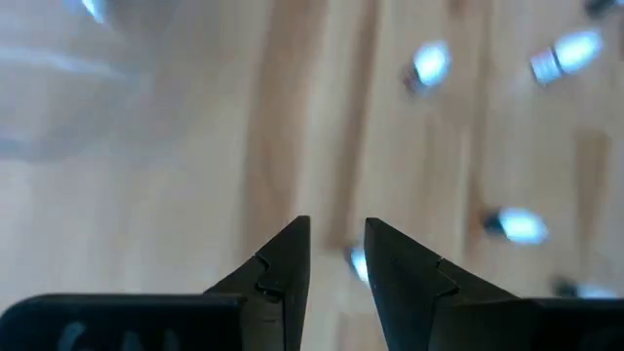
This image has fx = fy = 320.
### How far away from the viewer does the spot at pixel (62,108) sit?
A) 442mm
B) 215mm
B)

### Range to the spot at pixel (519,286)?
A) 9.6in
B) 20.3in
A)

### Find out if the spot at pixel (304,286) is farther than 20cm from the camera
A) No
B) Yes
A)

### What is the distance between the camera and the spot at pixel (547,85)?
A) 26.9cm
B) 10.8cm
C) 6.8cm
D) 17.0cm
A)

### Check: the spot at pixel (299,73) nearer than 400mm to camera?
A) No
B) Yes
B)

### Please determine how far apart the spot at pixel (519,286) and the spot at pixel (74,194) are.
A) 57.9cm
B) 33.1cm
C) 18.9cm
B)

